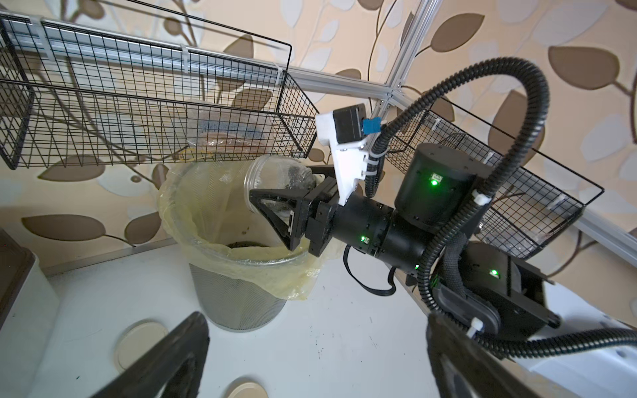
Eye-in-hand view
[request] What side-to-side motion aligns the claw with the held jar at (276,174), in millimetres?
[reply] 52 left
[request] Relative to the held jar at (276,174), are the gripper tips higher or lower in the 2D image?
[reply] lower
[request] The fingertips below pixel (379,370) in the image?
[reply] no
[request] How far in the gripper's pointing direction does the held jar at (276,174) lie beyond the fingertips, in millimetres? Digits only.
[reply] 200
